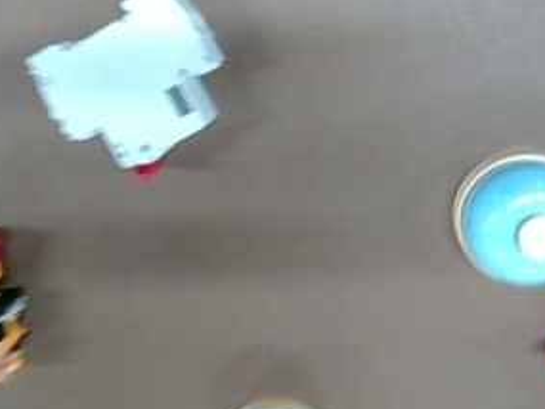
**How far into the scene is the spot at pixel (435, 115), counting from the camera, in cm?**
I'd estimate 36.0 cm.

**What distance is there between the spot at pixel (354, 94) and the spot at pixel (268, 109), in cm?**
Roughly 4.3 cm.

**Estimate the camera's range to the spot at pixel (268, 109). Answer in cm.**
The depth is 36.7 cm.

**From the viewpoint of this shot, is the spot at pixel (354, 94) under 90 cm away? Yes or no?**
Yes.

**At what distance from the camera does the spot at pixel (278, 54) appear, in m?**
It's roughly 0.359 m from the lens.

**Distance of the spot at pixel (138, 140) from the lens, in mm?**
The camera is 340 mm from the spot at pixel (138, 140).

